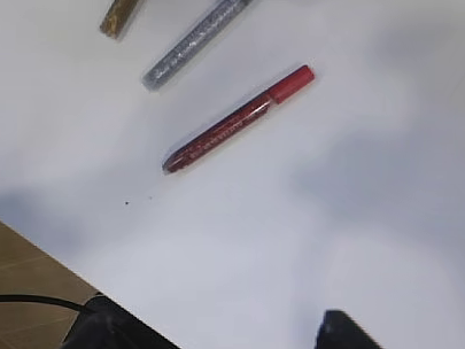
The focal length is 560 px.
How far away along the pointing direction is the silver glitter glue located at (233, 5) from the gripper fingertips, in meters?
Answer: Ignoring sideways offset, the silver glitter glue located at (233, 5) is ahead of the fingertips along the gripper's axis by 0.353 meters.
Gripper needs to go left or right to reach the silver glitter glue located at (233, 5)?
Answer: Relative to my fingers, the silver glitter glue located at (233, 5) is on my right.
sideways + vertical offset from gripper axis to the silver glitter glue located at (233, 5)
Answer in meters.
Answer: To center the silver glitter glue located at (233, 5) on the tool axis, the gripper moves 0.024 meters to the right and 0.038 meters up.
